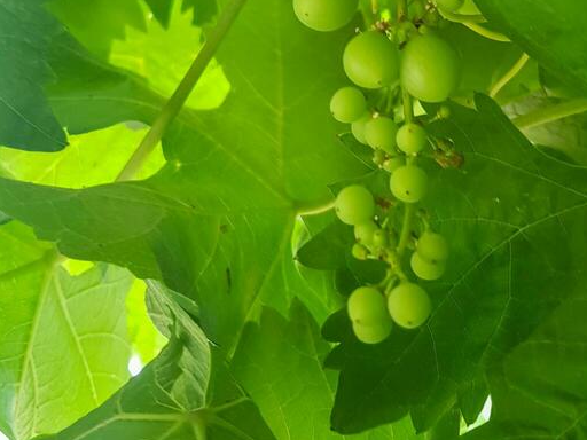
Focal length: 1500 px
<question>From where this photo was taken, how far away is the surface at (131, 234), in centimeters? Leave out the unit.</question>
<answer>38.5</answer>
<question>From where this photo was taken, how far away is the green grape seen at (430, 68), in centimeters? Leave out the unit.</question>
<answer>34.9</answer>
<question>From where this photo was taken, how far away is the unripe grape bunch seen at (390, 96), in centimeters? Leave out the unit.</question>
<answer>37.4</answer>
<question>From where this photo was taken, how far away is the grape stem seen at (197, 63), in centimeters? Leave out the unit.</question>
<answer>42.0</answer>
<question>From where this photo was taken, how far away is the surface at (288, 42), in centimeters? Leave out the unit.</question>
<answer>42.5</answer>
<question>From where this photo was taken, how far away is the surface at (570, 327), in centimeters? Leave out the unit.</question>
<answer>35.9</answer>
